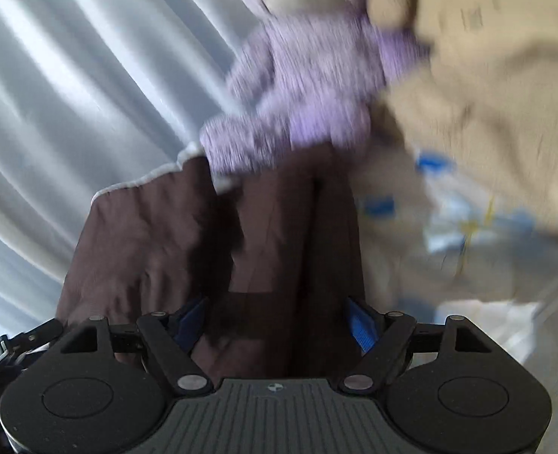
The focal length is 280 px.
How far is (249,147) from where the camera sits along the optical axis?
13.61 inches

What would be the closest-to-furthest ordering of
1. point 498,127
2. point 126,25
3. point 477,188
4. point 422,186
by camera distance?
point 498,127 → point 477,188 → point 422,186 → point 126,25

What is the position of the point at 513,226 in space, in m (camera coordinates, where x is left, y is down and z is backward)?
(-0.170, -0.003, -0.149)

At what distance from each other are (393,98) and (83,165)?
1.782 ft

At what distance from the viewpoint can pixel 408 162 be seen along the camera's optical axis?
24.8 centimetres

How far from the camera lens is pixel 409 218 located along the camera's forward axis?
211 mm

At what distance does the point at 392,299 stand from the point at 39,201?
0.660 metres

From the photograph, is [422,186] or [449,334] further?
[422,186]

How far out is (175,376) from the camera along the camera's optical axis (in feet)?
0.184

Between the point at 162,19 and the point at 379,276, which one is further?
the point at 162,19

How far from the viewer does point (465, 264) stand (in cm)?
16.1

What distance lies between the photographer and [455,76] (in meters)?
0.167

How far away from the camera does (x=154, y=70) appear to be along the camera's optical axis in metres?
0.391

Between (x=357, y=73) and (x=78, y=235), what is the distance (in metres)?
0.635

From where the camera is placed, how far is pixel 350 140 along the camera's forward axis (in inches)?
9.60

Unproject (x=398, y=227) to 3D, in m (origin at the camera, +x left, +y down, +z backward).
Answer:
(-0.097, -0.001, -0.214)

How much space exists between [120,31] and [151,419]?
52.6cm
